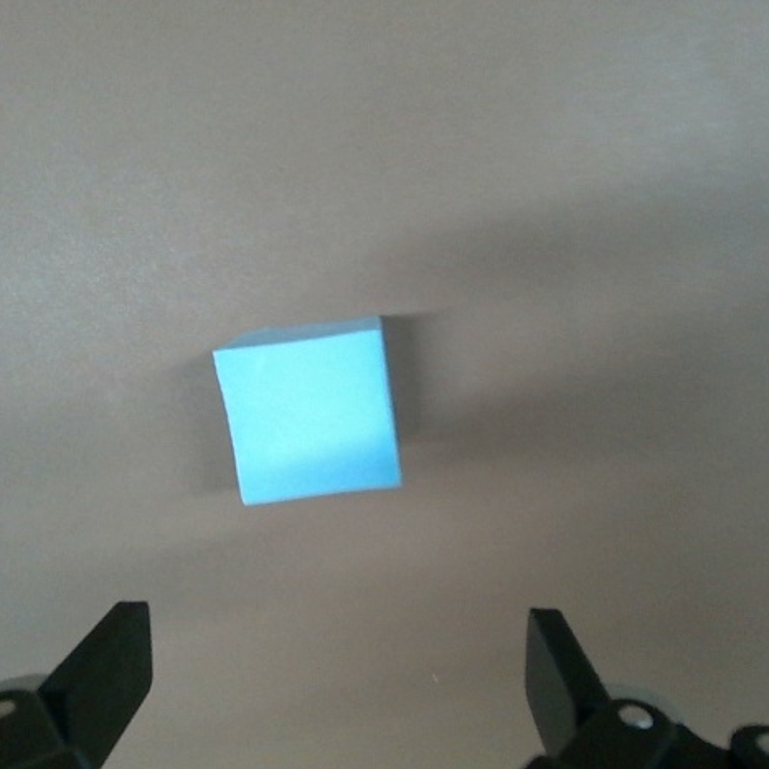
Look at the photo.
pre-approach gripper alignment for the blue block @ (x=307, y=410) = left: 16 millimetres and up: 53 millimetres
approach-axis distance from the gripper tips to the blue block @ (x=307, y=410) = 78 millimetres
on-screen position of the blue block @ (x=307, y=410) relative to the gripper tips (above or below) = above
